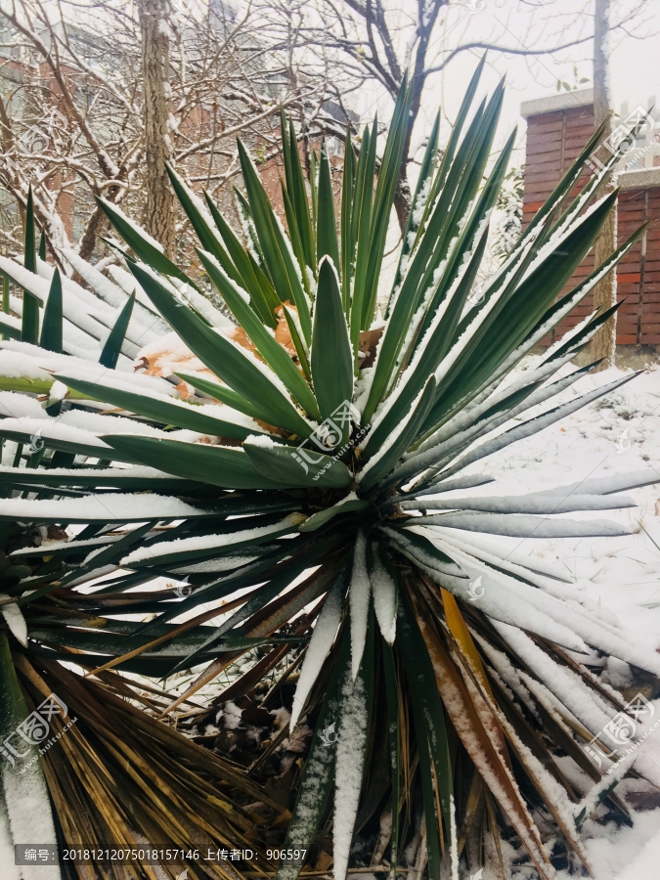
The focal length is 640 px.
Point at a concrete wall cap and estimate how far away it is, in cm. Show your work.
Position in the image: (556, 103)
Edges: (520, 110), (593, 95)
Size in the image = sqrt((593 - 520)**2 + (110 - 95)**2) = 75 px
Physical size ~ 46.3 cm
Distance = focal length * physical size / size in the image = 640 * 46.3 / 75 = 395.1 cm
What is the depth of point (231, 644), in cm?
87.3
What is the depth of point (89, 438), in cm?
81.2
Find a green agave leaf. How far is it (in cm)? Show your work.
Position in the image: (425, 260)
Edges: (364, 418), (493, 102)
Size in the image = sqrt((493 - 364)**2 + (418 - 102)**2) = 341 px
Physical size ~ 52.3 cm
Distance = focal length * physical size / size in the image = 640 * 52.3 / 341 = 98.2 cm
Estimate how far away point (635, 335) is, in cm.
381.6
